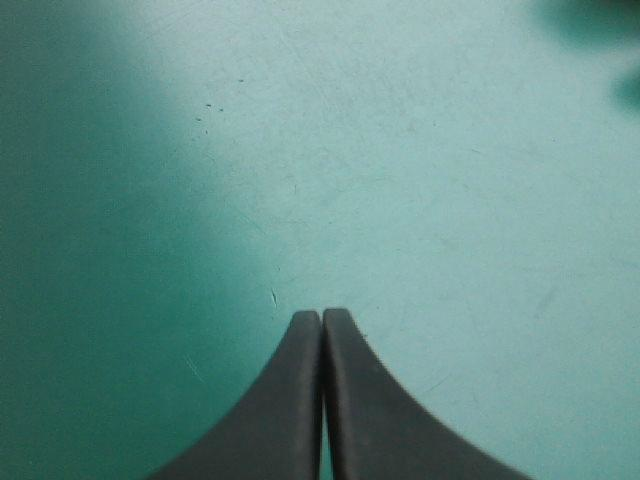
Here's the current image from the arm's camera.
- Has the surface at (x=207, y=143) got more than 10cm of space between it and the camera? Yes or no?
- Yes
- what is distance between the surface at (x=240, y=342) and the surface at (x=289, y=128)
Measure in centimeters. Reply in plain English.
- The distance from the surface at (x=240, y=342) to the surface at (x=289, y=128) is 12.9cm.
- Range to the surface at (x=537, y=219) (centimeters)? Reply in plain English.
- In camera coordinates, the surface at (x=537, y=219) has a depth of 26.0cm.
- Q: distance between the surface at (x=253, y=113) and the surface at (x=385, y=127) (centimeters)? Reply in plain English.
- The segment joining the surface at (x=253, y=113) and the surface at (x=385, y=127) has a length of 8.1cm.
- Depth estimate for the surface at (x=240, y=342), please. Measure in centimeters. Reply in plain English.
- From the viewpoint of this photo, the surface at (x=240, y=342) is 24.5cm away.
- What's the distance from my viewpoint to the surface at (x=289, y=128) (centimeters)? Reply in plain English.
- The surface at (x=289, y=128) appears at a camera distance of 29.8cm.
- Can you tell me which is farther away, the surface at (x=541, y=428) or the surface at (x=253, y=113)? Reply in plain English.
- Between the surface at (x=253, y=113) and the surface at (x=541, y=428), the one that lies farther from the camera is the surface at (x=253, y=113).
